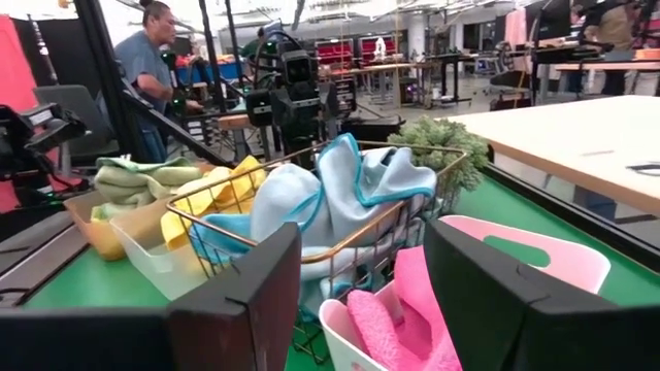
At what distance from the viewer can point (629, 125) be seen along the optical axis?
0.825 metres

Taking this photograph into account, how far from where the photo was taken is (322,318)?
0.224m

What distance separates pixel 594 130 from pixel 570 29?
348.4 cm

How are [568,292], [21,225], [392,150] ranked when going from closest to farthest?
[568,292], [392,150], [21,225]

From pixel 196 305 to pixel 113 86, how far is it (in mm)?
782

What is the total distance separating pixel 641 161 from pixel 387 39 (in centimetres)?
431.3

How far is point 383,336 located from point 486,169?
560mm

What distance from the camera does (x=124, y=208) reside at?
53.4 centimetres

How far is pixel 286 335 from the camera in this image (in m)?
0.085

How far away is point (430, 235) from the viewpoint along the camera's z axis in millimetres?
100

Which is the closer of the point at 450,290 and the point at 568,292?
the point at 568,292

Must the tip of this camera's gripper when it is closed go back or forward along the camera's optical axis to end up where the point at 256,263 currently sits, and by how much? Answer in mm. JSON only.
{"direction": "back", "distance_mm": 34}

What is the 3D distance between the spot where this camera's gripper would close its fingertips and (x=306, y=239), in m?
0.215

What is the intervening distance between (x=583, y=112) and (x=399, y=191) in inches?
41.82

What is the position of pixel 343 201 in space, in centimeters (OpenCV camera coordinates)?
(1.5, 1.5, 32.8)

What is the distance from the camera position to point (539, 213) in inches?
19.70

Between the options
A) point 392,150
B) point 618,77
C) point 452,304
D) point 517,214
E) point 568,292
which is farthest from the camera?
point 618,77

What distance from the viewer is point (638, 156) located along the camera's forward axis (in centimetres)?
61.6

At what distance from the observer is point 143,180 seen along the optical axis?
0.550 metres

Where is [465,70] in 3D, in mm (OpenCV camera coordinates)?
(1939, -1631, 4699)

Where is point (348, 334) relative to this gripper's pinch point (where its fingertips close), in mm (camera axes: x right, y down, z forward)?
(4, 89, 131)

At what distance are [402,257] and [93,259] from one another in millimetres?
491

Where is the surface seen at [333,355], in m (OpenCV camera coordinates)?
(0.004, 0.115, 0.227)

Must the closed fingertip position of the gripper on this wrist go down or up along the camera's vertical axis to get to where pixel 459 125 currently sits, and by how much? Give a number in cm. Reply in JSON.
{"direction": "up", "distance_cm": 11.0}

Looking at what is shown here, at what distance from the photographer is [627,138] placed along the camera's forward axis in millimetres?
725

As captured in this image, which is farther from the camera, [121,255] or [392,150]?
[121,255]
